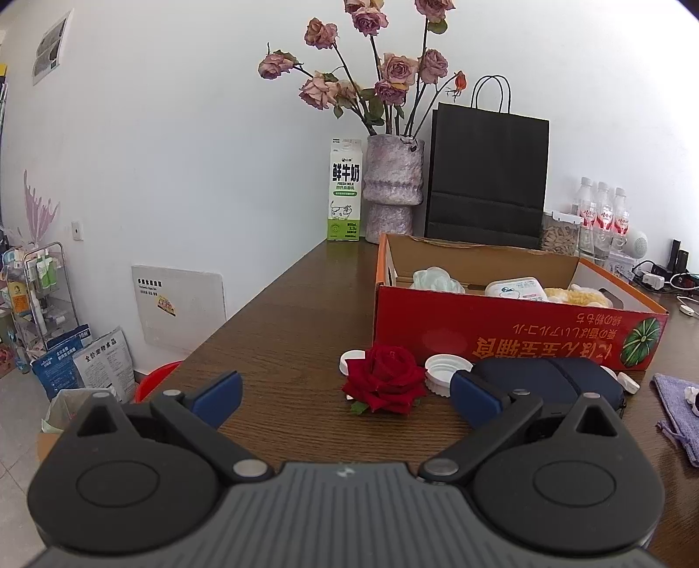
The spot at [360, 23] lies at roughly 16.7 inches from the camera.
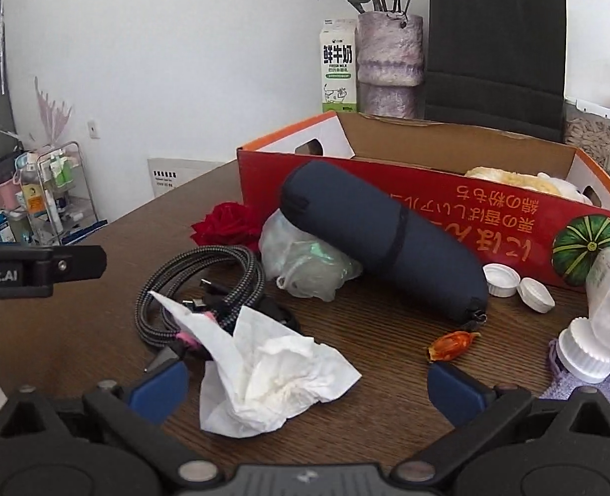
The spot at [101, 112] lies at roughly 51.2 inches from the camera.
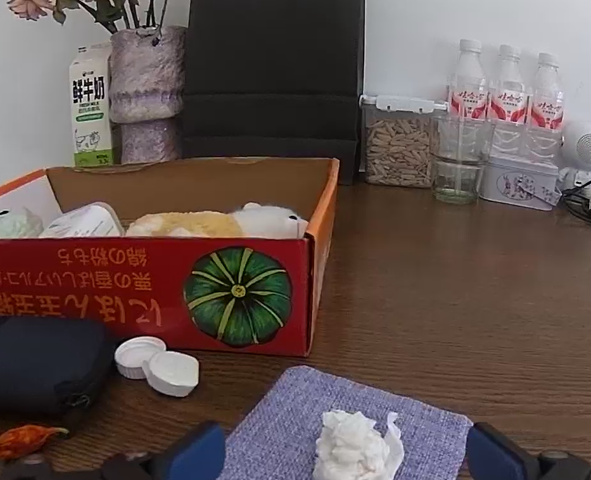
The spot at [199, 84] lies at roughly 25.9 inches from the camera.
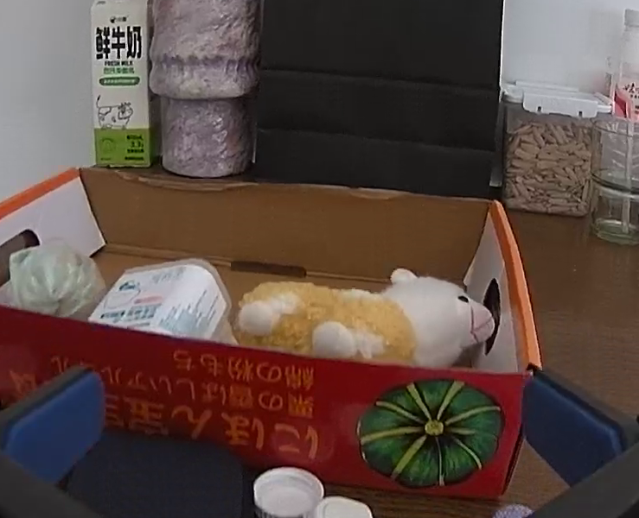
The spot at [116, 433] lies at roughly 10.1 inches from the camera.
